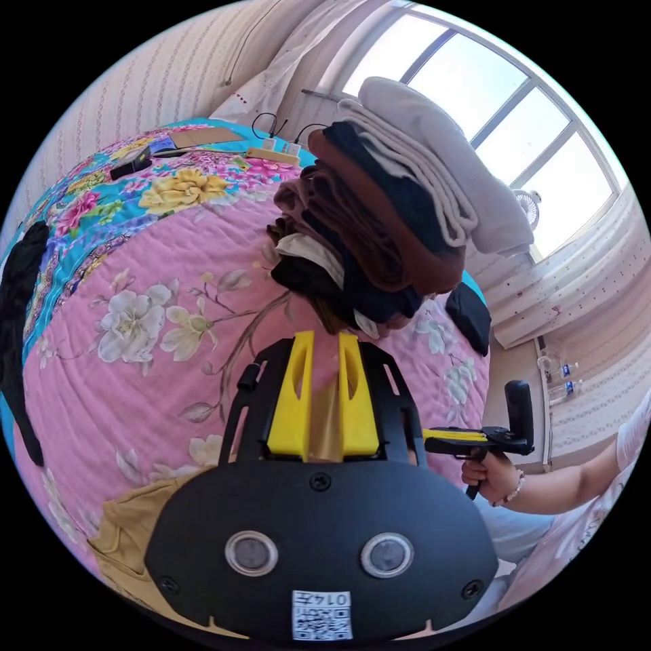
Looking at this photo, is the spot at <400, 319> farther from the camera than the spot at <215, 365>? Yes.
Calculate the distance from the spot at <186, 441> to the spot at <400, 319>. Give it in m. 0.319 meters.
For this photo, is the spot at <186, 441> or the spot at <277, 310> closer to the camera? The spot at <186, 441>.
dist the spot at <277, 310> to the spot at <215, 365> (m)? 0.108 meters.
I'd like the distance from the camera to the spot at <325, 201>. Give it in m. 0.215 meters.
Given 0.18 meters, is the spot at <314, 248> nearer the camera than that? No.
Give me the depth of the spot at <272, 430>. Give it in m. 0.064 meters.
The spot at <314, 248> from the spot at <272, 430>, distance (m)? 0.255 meters.
